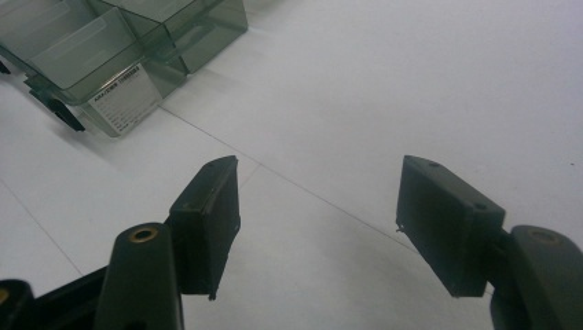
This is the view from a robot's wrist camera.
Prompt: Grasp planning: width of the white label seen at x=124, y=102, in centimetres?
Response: around 3 centimetres

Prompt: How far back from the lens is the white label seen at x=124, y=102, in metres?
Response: around 0.17 metres

